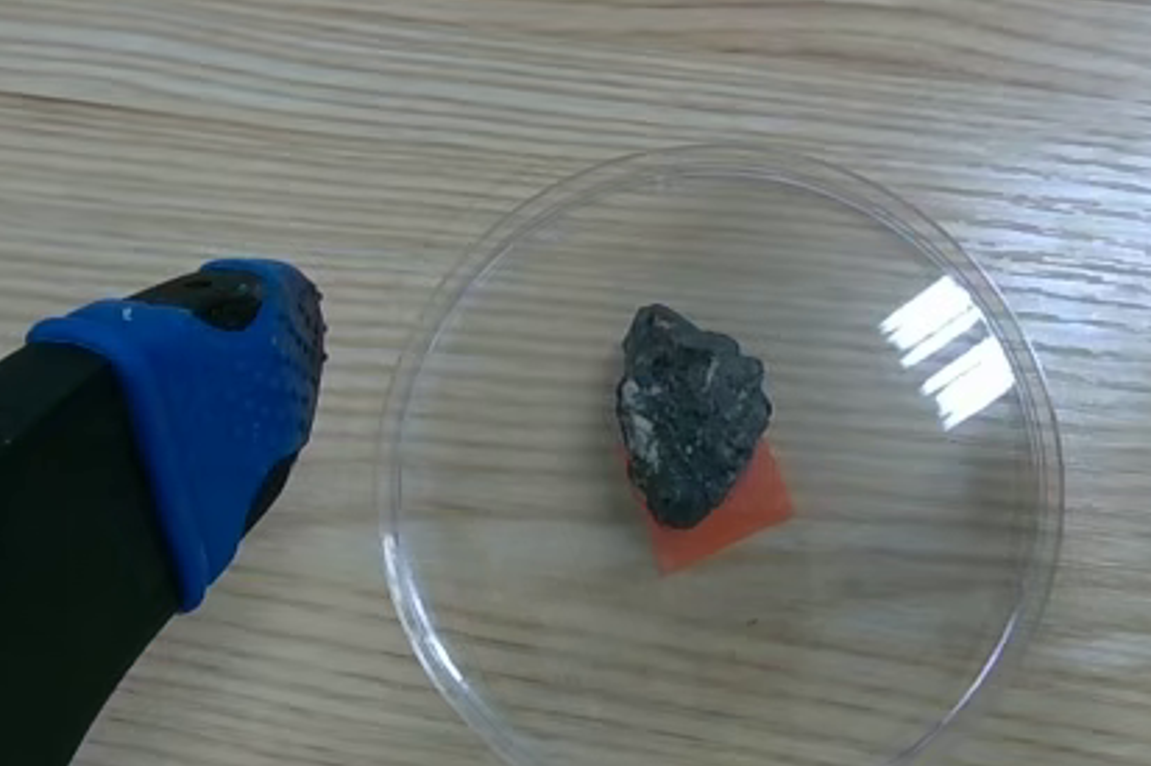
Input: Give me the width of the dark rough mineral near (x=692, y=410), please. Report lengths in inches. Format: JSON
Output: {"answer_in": 0.8}
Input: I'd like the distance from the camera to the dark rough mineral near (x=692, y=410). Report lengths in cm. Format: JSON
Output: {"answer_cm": 15.1}
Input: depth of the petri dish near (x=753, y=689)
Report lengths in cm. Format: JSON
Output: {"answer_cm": 15.3}
